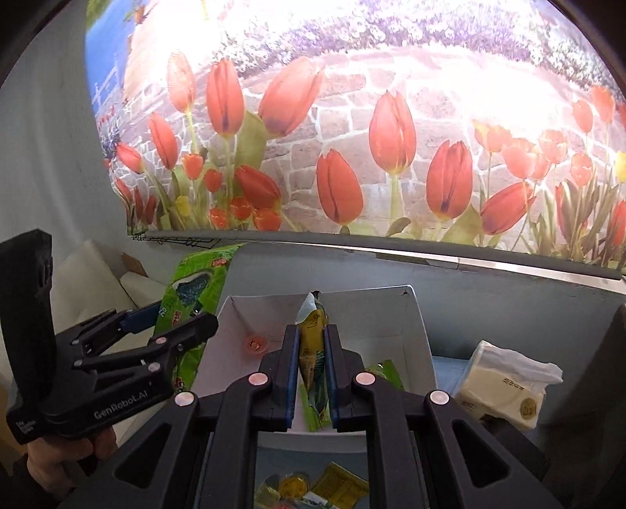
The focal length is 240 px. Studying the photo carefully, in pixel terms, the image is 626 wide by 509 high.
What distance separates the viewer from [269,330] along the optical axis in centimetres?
40.9

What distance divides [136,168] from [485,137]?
0.703m

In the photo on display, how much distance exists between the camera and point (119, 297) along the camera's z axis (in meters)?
0.958

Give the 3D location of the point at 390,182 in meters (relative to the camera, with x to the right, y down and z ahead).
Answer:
(0.100, -0.108, 0.269)

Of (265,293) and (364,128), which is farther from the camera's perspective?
(265,293)

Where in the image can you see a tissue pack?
[505, 388]

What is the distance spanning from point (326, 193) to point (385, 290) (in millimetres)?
159

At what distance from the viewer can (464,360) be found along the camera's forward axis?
12.77 inches

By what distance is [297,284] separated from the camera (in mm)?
515

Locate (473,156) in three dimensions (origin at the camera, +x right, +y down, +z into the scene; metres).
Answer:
(0.185, -0.128, 0.202)

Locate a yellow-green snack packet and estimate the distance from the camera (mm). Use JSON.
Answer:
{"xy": [312, 345], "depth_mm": 109}

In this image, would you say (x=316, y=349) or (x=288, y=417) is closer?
(x=288, y=417)

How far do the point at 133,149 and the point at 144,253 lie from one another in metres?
0.522

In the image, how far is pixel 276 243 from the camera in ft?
1.552

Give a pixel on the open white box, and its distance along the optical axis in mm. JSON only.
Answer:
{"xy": [411, 313], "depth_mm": 317}

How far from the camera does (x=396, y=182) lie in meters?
0.266

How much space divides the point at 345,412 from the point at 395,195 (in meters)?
0.270

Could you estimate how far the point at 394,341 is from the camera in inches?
15.06

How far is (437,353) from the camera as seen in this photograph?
44.6 centimetres

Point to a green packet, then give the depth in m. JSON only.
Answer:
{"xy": [196, 286], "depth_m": 0.180}

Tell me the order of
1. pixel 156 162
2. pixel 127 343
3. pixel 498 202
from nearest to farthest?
1. pixel 498 202
2. pixel 156 162
3. pixel 127 343
